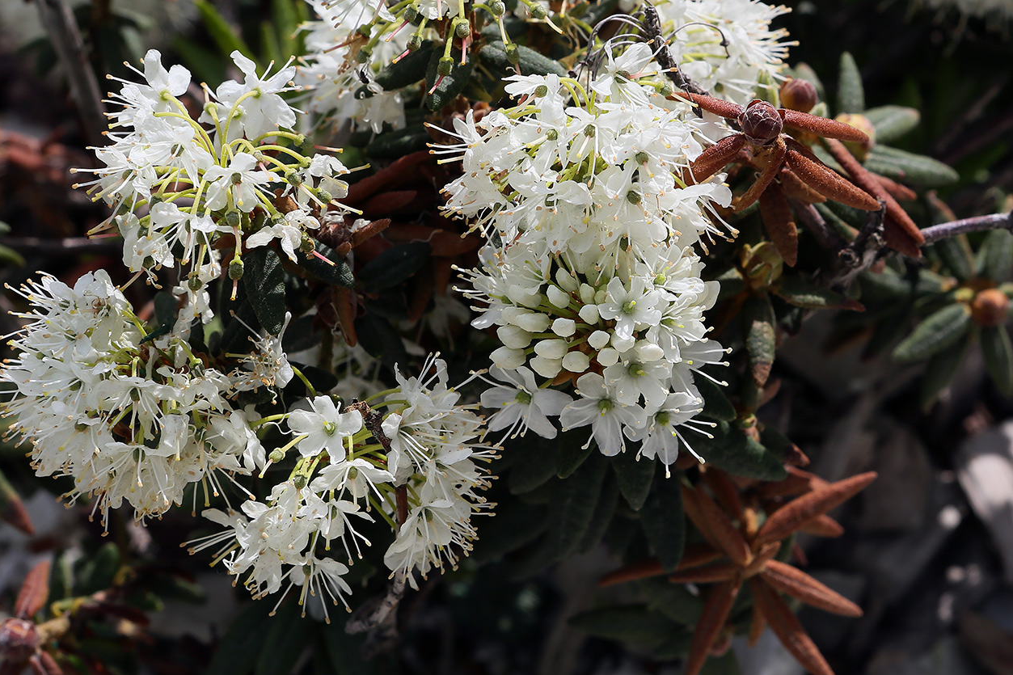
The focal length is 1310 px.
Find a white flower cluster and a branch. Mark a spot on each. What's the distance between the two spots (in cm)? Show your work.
White flower cluster: pixel (591, 255), depth ≈ 17.6 cm
Branch: pixel (67, 42), depth ≈ 23.6 cm
Offset in the image plane ≈ 9.7 cm
Depth offset = 23.6 - 17.6 = 6.0 cm
Distance = sqrt(offset in the image plane^2 + depth offset^2) = sqrt(9.7^2 + 6.0^2) = 11.4 cm
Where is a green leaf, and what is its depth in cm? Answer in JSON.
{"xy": [627, 624], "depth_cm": 23.6}
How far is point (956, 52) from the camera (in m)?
0.278
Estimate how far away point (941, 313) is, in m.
0.230
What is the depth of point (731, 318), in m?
0.201
